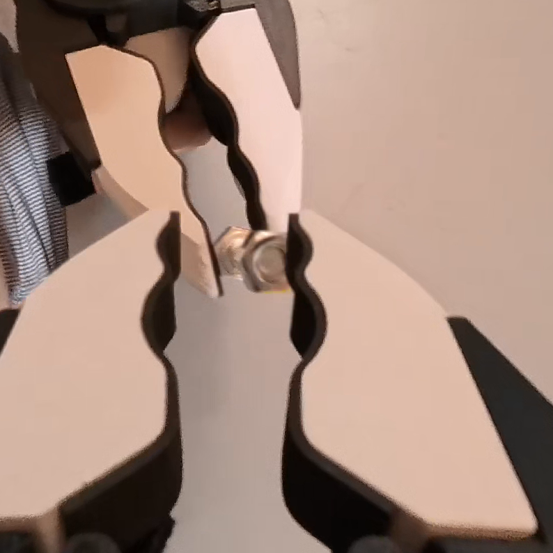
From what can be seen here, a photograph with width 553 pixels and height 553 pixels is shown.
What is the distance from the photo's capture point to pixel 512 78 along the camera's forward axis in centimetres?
35.3

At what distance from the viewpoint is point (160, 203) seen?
17.4 centimetres

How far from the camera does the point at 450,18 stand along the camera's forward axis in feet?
1.161

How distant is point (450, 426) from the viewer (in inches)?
3.12

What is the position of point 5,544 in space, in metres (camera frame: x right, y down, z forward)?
(-0.030, 0.029, 0.061)

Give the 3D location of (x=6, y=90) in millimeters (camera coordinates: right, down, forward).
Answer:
(-190, -132, 374)

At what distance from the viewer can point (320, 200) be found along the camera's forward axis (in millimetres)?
315

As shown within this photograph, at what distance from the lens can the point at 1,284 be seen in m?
0.286

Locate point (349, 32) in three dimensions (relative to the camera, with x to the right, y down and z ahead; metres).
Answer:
(0.044, -0.151, 0.339)

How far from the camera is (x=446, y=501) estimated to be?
0.229 ft

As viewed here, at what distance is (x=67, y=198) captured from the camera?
22.9cm

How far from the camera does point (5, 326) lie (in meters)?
0.089
